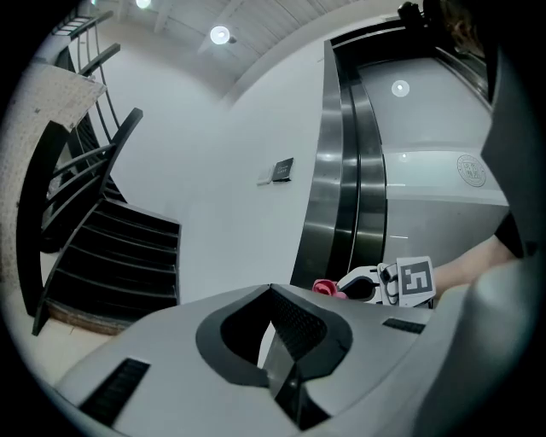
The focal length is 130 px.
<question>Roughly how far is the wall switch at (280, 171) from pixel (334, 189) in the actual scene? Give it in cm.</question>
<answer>About 24.9 cm.</answer>
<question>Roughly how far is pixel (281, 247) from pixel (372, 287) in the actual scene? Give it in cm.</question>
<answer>About 24.1 cm.</answer>
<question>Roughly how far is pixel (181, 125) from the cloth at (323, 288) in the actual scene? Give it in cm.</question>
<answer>About 366.0 cm.</answer>
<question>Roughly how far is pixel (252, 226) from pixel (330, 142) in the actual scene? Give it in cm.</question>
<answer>About 37.7 cm.</answer>
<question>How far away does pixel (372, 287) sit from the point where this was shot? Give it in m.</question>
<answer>Its depth is about 0.198 m.</answer>
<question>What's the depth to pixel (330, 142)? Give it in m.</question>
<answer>Estimated at 0.300 m.</answer>
